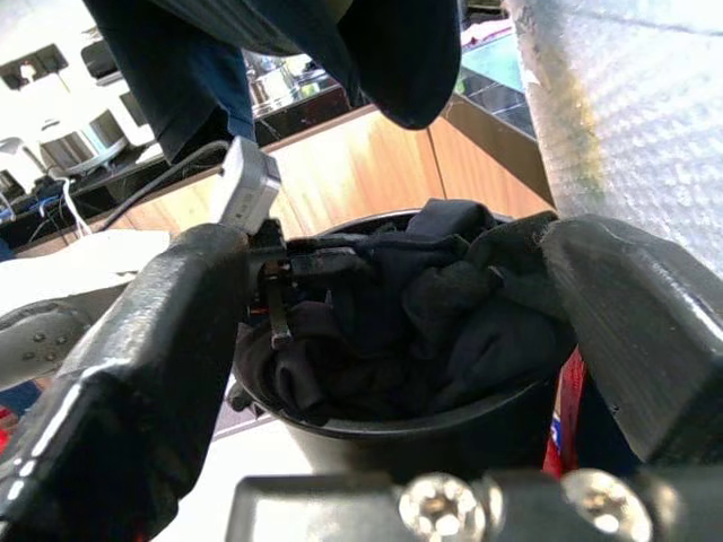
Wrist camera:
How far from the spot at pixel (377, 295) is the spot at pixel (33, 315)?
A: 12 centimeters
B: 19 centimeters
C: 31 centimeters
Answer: B
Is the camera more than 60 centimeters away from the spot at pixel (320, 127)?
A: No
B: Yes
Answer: B
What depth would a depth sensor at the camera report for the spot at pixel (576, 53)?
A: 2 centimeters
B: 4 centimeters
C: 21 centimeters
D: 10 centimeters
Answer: C
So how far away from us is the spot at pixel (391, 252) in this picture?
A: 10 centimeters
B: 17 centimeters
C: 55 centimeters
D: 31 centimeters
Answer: D
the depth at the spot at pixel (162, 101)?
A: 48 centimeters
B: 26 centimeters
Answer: A
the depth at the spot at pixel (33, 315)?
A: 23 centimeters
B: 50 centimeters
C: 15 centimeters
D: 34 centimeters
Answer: A
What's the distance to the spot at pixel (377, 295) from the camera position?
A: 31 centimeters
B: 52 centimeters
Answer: A
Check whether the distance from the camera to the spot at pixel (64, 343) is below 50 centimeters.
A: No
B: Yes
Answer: B
